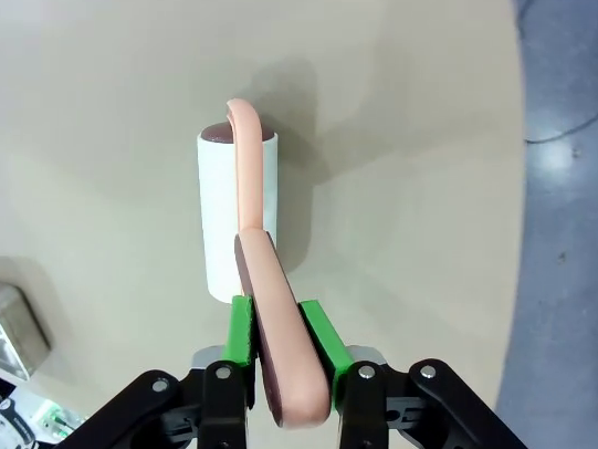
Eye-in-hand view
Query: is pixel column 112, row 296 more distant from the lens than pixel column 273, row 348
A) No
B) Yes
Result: B)
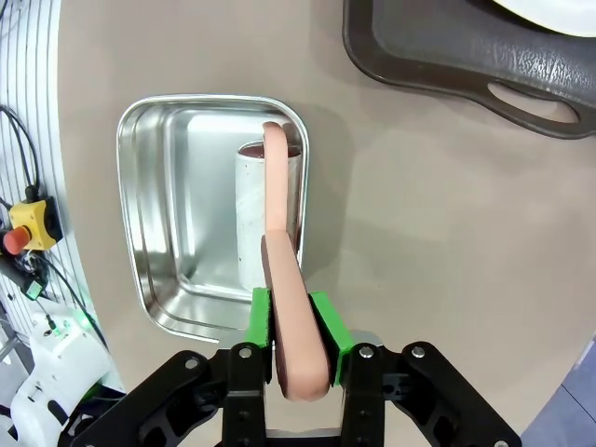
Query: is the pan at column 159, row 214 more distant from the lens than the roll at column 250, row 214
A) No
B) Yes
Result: B)
